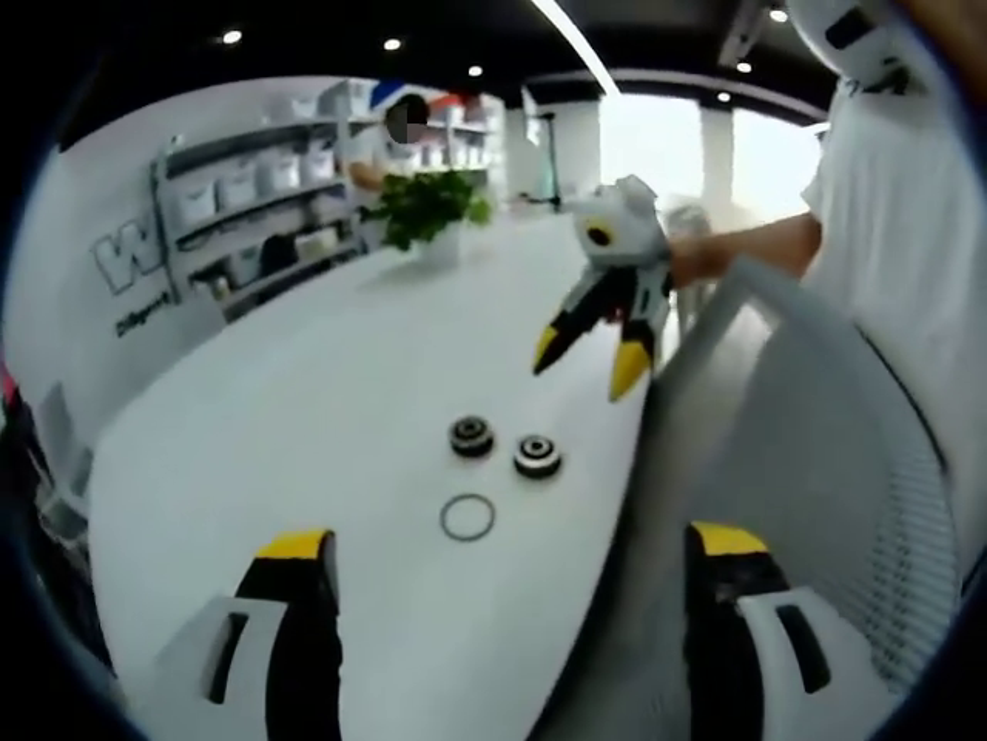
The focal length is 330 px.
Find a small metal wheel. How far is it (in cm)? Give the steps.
Location: (535, 456)
Edges: (514, 457), (560, 457)
Size in the image = 560 - 514 = 46 px
Physical size ~ 4.0 cm
Distance from the camera = focal length * physical size / size in the image = 330 * 4.0 / 46 = 28.7 cm
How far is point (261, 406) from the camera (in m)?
0.401
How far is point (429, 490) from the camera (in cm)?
27.3
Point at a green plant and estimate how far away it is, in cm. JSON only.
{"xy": [420, 204], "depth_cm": 76.1}
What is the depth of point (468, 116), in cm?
305.4
